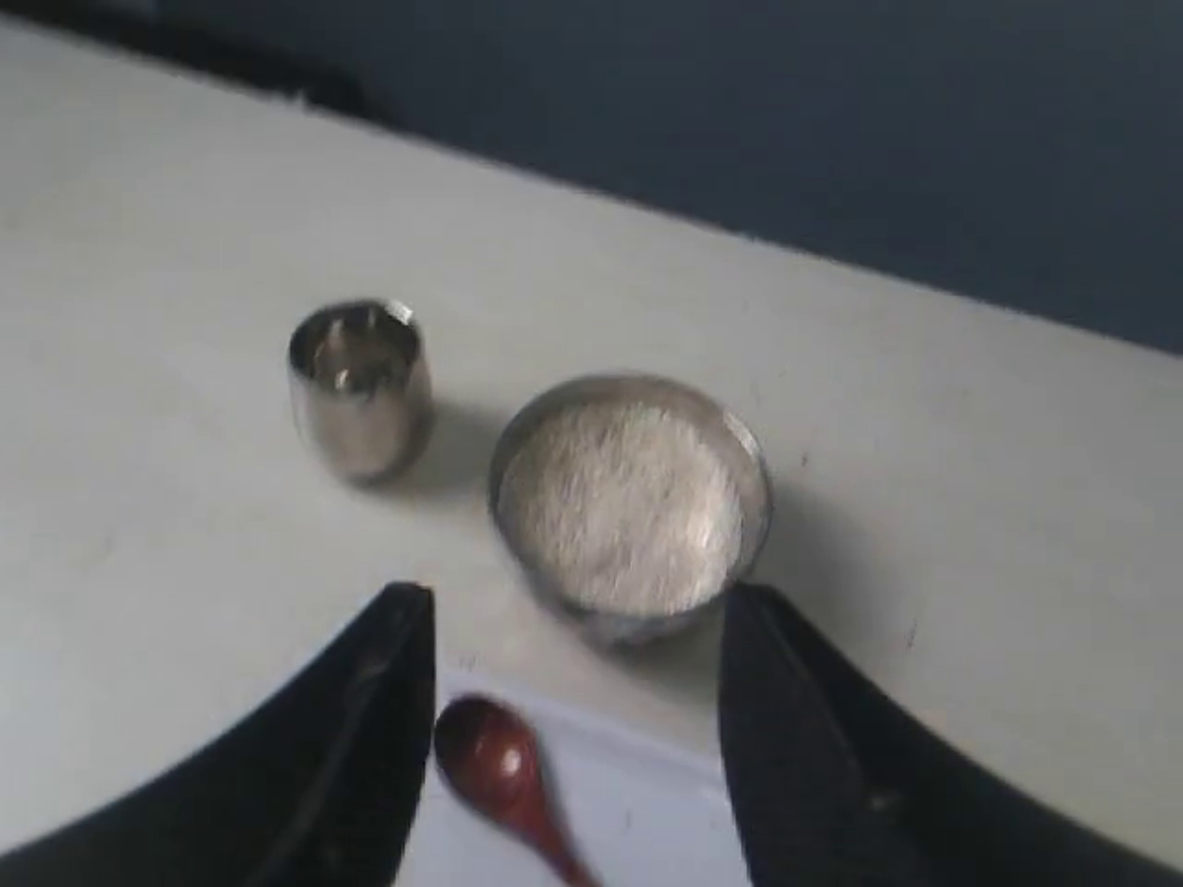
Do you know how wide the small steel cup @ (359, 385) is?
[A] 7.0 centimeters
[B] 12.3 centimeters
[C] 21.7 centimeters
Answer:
A
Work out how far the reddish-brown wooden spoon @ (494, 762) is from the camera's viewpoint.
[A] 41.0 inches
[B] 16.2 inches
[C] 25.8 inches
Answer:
B
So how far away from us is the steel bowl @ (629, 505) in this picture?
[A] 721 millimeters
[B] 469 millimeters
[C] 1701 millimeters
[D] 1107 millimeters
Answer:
B
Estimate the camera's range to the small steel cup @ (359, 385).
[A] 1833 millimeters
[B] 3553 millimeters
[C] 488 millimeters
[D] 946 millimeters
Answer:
C
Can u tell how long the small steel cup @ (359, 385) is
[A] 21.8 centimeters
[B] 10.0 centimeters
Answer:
B
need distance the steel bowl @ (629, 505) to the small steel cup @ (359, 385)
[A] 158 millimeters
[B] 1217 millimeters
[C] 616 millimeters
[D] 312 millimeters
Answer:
A
